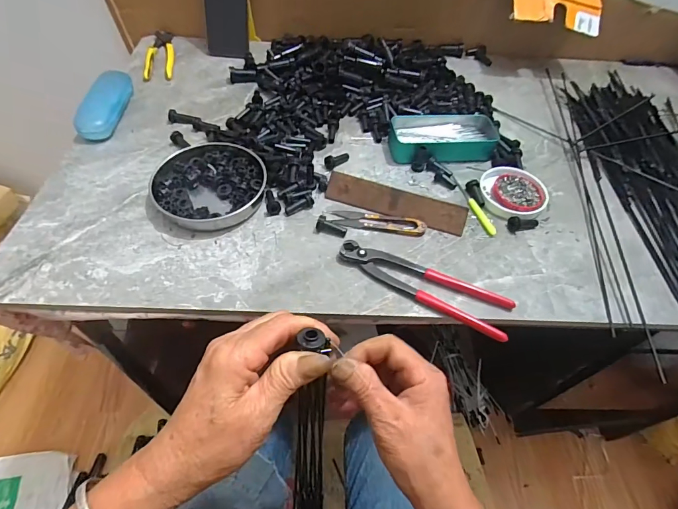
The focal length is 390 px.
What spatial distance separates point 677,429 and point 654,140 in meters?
0.89

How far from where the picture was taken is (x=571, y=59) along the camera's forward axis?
0.90m

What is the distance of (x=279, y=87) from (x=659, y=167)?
609mm

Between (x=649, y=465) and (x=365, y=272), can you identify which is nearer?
(x=365, y=272)

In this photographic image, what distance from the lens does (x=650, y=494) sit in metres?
1.11

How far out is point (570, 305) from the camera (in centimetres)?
44.6

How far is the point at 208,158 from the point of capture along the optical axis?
1.746 ft

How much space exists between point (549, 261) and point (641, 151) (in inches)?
12.28

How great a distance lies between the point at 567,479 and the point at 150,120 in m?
1.34

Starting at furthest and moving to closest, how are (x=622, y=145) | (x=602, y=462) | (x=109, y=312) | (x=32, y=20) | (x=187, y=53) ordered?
(x=32, y=20), (x=602, y=462), (x=187, y=53), (x=622, y=145), (x=109, y=312)

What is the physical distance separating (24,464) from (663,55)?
178.9cm

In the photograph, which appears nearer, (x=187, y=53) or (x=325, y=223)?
(x=325, y=223)

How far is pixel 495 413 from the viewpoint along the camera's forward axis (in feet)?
3.66

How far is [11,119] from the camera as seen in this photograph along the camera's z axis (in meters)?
1.49

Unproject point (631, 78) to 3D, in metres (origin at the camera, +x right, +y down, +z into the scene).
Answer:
(0.613, -0.368, 0.813)

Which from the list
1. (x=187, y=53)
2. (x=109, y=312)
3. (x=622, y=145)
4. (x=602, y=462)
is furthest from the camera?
(x=602, y=462)

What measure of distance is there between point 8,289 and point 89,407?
0.89 metres

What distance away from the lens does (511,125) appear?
663mm

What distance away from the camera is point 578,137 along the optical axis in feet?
2.09

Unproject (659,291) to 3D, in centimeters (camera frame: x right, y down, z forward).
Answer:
(38.5, 4.4, 46.6)

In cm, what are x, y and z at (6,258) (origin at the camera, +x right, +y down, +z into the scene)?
(-37.9, 0.5, 44.2)

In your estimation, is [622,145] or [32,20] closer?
[622,145]

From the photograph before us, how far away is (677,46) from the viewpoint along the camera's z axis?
2.578 ft
